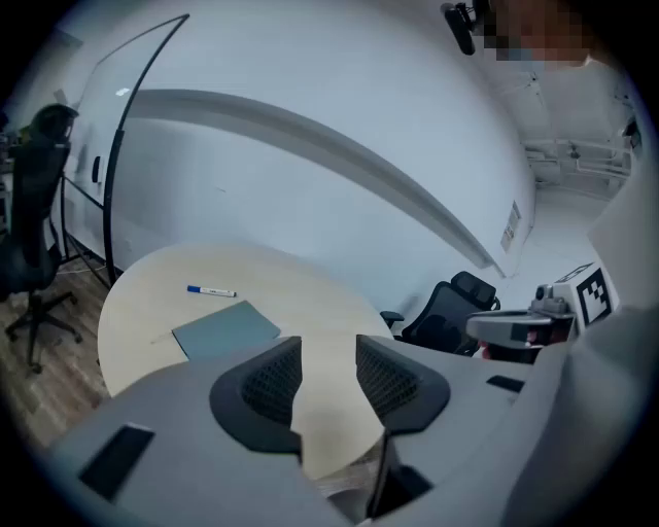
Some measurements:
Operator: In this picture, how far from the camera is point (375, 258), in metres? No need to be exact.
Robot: 1.14 metres
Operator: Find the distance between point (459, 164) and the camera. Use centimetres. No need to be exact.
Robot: 83 centimetres
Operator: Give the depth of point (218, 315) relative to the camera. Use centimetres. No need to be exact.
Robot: 36 centimetres
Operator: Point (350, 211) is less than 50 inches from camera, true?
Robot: yep
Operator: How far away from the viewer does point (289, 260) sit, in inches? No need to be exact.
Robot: 37 inches
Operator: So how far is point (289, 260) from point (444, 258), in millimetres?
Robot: 1327 millimetres
